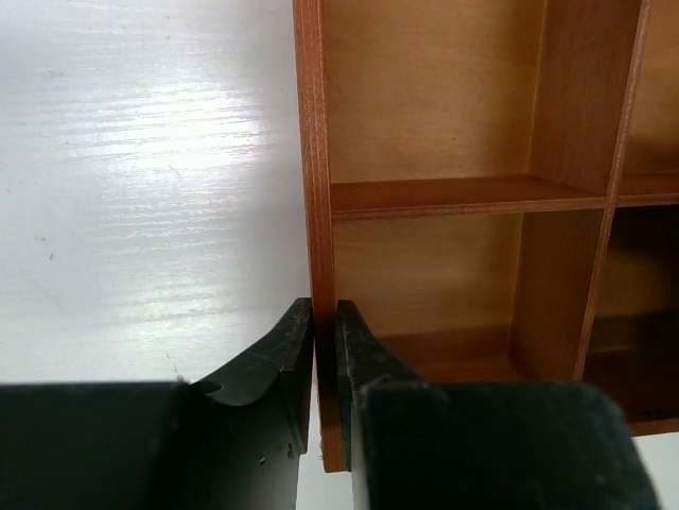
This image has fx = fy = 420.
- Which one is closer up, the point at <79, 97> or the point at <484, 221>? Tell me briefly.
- The point at <79, 97>.
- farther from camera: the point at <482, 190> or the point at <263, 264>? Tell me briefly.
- The point at <263, 264> is more distant.
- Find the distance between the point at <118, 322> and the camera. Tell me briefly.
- It's roughly 6.5 inches from the lens.
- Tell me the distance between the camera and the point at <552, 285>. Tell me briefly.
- Close to 5.7 inches.
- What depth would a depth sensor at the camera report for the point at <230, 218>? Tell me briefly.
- 6.1 inches.
